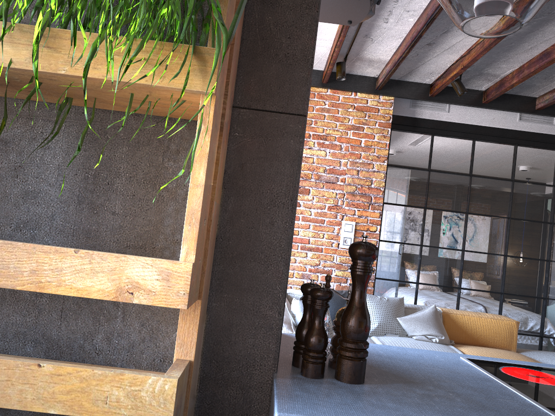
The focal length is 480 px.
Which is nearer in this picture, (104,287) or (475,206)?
(104,287)

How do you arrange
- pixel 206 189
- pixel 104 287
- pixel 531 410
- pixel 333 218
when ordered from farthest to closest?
pixel 333 218 > pixel 531 410 > pixel 206 189 > pixel 104 287

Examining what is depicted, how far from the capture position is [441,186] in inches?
189

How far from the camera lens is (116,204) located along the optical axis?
36.5 inches

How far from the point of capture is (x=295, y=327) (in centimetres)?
270

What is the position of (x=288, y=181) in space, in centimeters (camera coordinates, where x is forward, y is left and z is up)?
(94, -2, 6)

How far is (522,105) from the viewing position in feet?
15.1

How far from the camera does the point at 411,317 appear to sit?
3.94 meters

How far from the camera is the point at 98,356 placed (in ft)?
2.99

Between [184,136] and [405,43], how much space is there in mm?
3109

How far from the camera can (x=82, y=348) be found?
2.99 feet

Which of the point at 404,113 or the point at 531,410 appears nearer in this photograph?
the point at 531,410

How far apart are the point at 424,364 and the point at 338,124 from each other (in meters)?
3.68

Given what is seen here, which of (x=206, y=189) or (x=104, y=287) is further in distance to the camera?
(x=206, y=189)

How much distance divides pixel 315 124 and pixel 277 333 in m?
3.85

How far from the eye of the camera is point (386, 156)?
460 centimetres

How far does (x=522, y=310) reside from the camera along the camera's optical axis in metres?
4.75

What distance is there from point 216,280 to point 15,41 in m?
0.52

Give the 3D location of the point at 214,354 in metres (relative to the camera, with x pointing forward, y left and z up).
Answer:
(0.92, 0.12, -0.27)

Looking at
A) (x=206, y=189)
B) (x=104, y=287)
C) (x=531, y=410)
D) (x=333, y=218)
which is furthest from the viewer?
(x=333, y=218)

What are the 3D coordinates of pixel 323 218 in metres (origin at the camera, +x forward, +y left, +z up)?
(4.56, -0.43, -0.07)

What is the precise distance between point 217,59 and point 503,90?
13.7 ft

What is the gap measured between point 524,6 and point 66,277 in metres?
1.11
